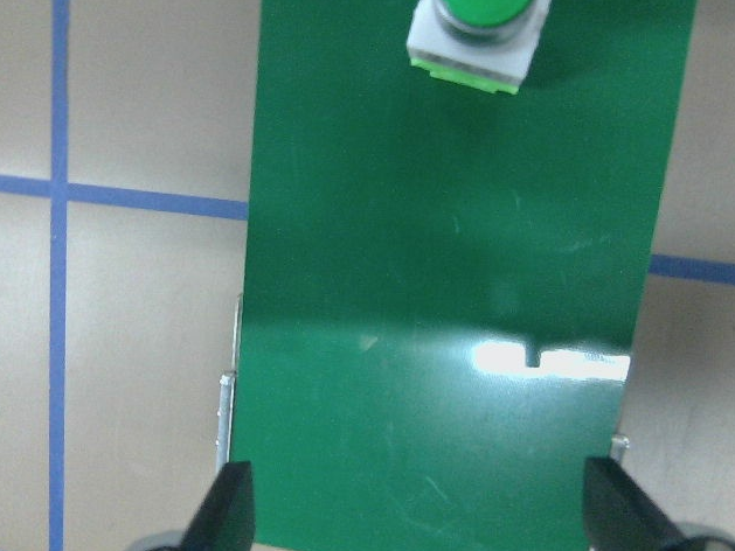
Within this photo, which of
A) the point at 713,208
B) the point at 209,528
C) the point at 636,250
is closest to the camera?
the point at 209,528

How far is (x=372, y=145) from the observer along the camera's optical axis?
0.20 m

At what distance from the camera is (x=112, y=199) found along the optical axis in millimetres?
305

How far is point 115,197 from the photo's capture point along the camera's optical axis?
0.30 metres

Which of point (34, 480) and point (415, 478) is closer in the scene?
point (415, 478)

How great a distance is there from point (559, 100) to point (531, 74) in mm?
14

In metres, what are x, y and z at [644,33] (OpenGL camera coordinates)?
(0.094, 0.083, -0.182)

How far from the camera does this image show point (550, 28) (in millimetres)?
187

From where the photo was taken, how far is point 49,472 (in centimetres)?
34.0

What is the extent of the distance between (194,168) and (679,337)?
0.27 m

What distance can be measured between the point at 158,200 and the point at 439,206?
0.571ft

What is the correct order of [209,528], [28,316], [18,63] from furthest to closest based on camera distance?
[28,316], [18,63], [209,528]

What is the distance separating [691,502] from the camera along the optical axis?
279mm

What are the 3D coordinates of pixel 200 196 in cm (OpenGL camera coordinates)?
(-9.1, 4.3, -29.6)

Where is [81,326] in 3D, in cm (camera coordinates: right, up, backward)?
(-16.9, -3.0, -32.0)

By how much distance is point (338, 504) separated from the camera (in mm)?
229

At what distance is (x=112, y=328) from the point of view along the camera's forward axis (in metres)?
0.32

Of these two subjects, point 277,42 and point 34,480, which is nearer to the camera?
point 277,42

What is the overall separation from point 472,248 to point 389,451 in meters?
0.09

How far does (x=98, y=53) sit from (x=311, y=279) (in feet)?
0.62

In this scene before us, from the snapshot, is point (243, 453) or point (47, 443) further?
point (47, 443)

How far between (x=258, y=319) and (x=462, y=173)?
0.327 ft

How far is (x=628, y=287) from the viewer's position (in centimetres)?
19.5
